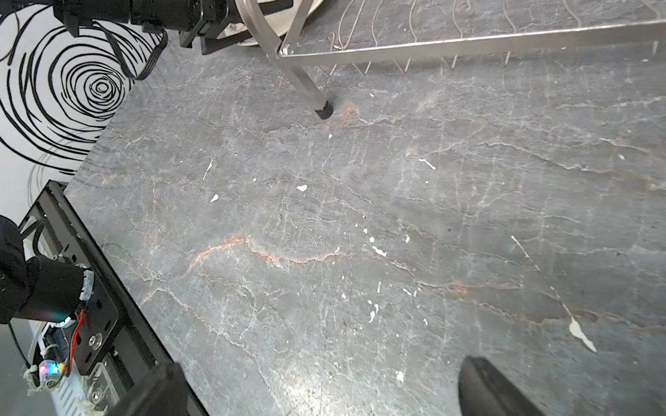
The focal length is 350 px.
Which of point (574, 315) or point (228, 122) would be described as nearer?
point (574, 315)

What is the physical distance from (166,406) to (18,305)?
1.290ft

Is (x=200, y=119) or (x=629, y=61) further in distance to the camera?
(x=200, y=119)

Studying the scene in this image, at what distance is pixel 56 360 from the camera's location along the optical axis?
0.402 meters

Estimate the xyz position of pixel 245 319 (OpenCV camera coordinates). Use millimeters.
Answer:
(-76, 88, 306)

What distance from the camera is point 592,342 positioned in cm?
19.4

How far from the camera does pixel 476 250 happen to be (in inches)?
9.27

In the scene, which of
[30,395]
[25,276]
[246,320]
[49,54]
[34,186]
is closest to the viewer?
[246,320]

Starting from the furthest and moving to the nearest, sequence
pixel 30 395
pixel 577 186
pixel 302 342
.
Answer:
pixel 30 395 → pixel 302 342 → pixel 577 186

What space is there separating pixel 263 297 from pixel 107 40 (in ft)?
1.944

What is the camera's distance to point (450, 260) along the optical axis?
0.241 metres

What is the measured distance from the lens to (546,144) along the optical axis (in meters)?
0.235

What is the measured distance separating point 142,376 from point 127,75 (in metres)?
0.541

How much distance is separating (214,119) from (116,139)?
240 millimetres

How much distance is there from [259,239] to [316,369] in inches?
4.73

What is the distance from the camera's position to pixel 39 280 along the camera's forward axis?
372 mm

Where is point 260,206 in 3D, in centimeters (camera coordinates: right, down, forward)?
(-7.2, -0.3, 34.4)

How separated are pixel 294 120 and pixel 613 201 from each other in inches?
10.59

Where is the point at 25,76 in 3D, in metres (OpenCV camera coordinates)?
(-0.514, -0.207, 0.549)

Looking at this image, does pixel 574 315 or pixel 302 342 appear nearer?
pixel 574 315

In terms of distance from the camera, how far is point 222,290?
33.1 centimetres

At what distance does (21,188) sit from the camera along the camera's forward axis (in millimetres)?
601

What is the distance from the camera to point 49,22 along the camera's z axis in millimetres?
545
